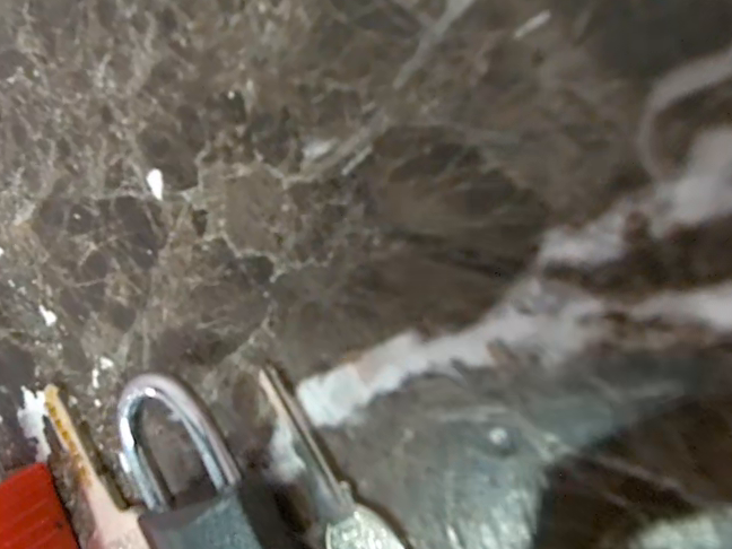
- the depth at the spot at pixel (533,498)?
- Roughly 0.106m.
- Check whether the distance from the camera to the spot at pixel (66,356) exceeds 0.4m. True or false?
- false
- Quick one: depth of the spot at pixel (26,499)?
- The depth is 0.173m.
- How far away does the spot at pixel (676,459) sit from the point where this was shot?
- The camera is 0.094m from the spot at pixel (676,459).
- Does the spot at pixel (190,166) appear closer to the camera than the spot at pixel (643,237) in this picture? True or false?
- false
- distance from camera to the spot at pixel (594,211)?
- It's about 0.090m away.
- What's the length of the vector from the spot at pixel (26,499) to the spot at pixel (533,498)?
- About 0.123m apart.
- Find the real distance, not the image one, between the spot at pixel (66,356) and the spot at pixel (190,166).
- About 0.063m.
